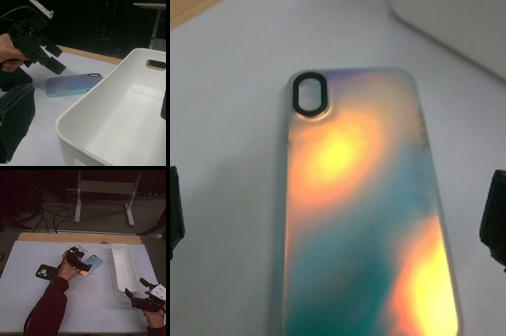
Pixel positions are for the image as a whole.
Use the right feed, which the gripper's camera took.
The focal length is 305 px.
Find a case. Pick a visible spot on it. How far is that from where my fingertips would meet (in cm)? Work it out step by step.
Where the fingertips would meet: pixel (328, 188), depth: about 11.4 cm
Case: pixel (364, 209), depth: about 14.4 cm
Ahead = object depth - fingertip depth = 14.4 - 11.4 = 3.0 cm
Right of the fingertips: about 1.9 cm
Down from the fingertips: about 1.2 cm
Straight-line distance = sqrt(ahead^2 + right^2 + down^2) = sqrt(3.0^2 + 1.9^2 + 1.2^2) = 3.7 cm
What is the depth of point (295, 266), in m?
0.134
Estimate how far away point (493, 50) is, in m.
0.175
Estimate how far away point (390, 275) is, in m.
0.131
